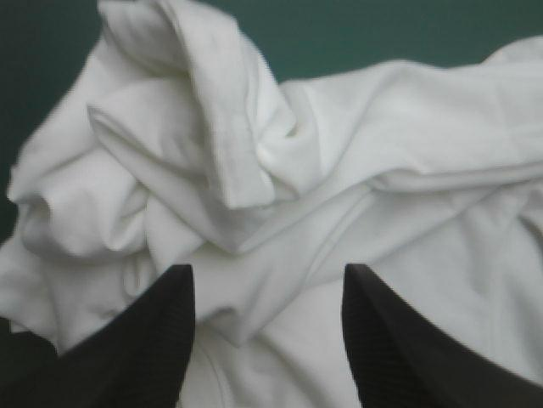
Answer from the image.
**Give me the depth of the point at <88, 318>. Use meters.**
around 0.194 m

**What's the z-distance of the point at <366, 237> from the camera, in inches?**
around 9.0 in

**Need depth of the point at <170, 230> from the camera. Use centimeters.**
around 17.8 cm

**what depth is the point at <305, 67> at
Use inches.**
around 9.6 in

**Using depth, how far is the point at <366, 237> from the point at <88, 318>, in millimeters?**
around 144 mm

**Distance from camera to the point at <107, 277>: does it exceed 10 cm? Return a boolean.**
true

